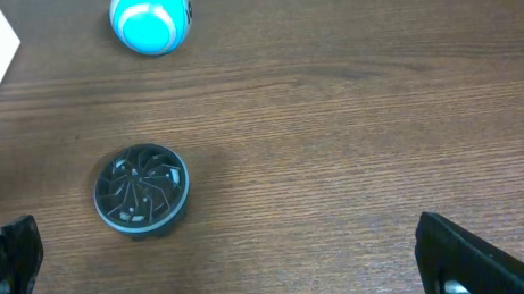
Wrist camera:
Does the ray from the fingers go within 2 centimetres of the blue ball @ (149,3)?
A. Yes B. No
B

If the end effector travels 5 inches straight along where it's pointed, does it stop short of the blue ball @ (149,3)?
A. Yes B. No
A

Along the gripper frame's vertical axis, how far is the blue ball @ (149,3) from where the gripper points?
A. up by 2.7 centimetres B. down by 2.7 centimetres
A

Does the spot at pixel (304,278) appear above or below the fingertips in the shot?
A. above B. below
B

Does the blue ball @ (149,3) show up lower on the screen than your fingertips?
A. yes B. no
B

